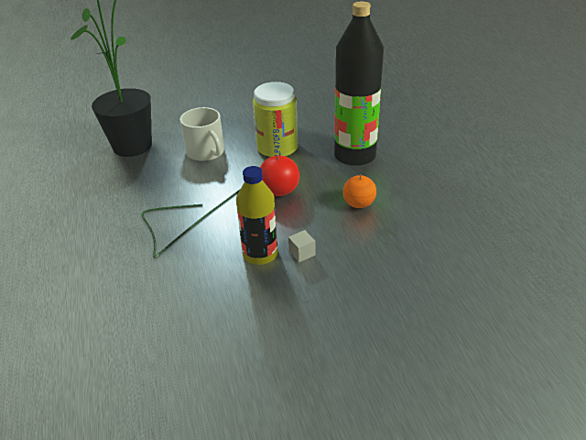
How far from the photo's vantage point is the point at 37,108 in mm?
1397

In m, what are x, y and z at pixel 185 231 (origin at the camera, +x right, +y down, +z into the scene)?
(-0.193, 0.020, 1.017)

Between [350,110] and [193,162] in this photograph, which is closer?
[350,110]

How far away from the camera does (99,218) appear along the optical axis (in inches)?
41.67

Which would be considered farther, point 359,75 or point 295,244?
point 359,75

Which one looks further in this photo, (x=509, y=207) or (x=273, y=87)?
(x=273, y=87)

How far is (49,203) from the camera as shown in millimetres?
1100

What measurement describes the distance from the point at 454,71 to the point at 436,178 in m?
0.485

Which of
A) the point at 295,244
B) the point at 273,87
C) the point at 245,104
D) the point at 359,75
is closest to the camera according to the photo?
the point at 295,244

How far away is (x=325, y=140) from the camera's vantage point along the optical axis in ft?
4.069

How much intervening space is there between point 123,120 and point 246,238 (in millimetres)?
418

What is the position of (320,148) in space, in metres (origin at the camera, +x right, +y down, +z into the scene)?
(0.060, -0.152, 1.215)

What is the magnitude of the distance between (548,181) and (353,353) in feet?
1.858

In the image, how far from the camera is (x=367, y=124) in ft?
3.626

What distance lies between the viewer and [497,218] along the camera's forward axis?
1021 millimetres

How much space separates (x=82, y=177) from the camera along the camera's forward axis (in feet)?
3.817

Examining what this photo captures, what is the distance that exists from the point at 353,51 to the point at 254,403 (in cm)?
62.5

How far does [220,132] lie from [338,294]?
1.556ft

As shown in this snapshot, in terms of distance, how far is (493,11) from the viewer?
70.50 inches

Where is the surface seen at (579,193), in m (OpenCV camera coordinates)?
(0.538, -0.049, 1.068)

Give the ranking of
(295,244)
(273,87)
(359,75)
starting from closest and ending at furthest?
(295,244) < (359,75) < (273,87)

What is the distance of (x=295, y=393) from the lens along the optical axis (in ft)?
2.490

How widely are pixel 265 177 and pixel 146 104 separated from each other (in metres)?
0.321
